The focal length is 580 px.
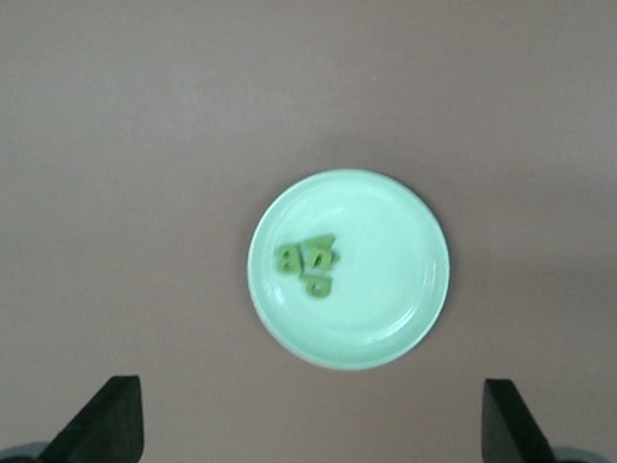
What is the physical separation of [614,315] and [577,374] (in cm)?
7.1

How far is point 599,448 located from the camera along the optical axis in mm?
591

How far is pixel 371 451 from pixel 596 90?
0.437m

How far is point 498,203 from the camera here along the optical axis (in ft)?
1.864

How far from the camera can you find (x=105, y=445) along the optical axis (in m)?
0.134

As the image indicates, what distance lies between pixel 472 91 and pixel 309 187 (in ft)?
0.614

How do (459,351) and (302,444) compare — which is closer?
(459,351)

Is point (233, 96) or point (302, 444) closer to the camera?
point (233, 96)

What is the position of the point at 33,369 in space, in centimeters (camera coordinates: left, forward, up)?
(30.1, 66.8, -15.1)

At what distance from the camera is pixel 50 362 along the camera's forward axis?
0.664 metres

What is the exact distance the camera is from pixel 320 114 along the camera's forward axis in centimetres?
58.1

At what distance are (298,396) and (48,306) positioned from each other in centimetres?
28.8

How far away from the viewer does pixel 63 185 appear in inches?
24.84

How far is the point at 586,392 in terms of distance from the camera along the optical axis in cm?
58.4

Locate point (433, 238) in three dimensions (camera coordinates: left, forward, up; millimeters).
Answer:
(-123, 562, -6)

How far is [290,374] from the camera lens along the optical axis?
2.055 ft

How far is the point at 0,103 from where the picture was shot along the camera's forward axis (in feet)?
2.058

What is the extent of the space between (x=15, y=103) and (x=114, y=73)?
114 millimetres

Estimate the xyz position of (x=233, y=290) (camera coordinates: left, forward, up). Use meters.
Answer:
(0.077, 0.621, -0.061)

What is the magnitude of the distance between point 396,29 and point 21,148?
0.414 metres
